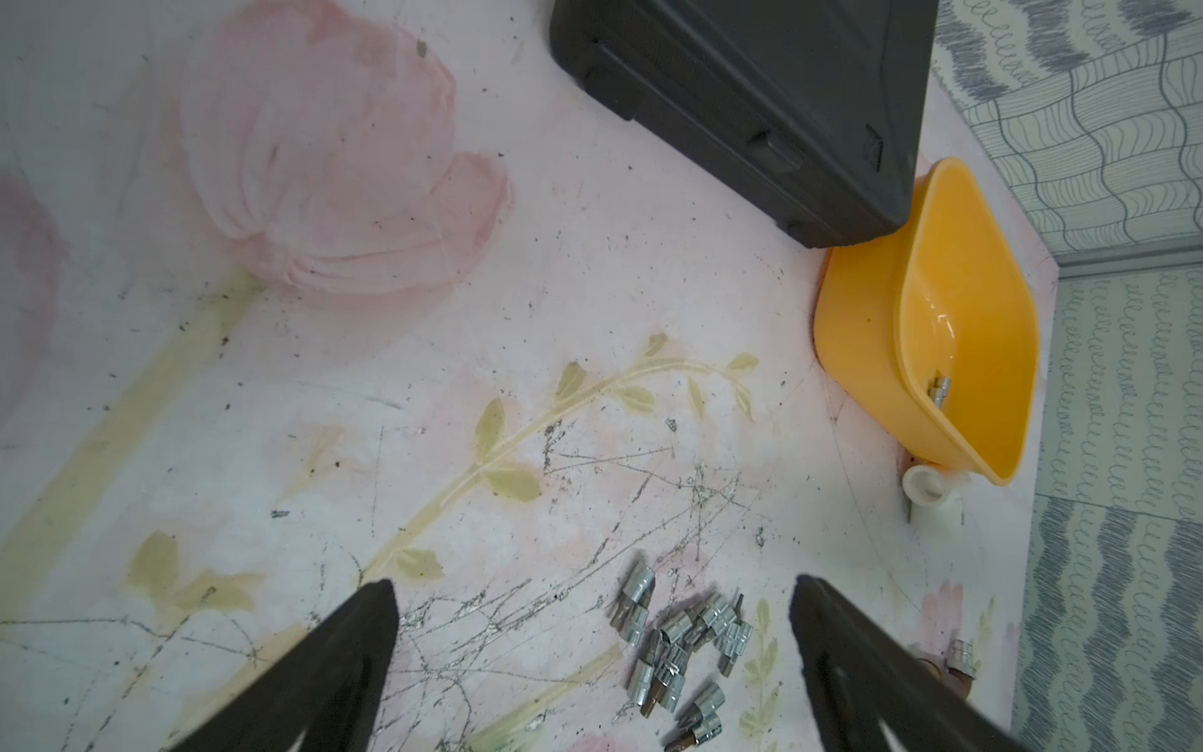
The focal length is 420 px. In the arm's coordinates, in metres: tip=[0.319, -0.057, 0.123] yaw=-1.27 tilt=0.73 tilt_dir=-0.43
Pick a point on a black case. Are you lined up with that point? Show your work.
Black case: pixel (783, 89)
Spot straight below the gripper: (471, 500)
Error right in the image: about 0.121 m
Error up in the image: about 0.173 m
Image right, in the arm's axes = (cos(yaw), sin(yaw)) = (cos(-1.27), sin(-1.27)) = (0.296, -0.955)
Image up, in the arm's axes = (-sin(yaw), cos(yaw)) = (0.955, 0.296)
Move = error right * image right + error up * image up = 0.121 * (0.296, -0.955) + 0.173 * (0.955, 0.296) = (0.201, -0.064) m
Goal = tip + move = (0.319, -0.057) + (0.201, -0.064) = (0.520, -0.121) m
Distance to move = sqrt(0.201^2 + (-0.064)^2) = 0.211 m
Lined up (within 0.02 m)? 0.211 >= 0.02, so no
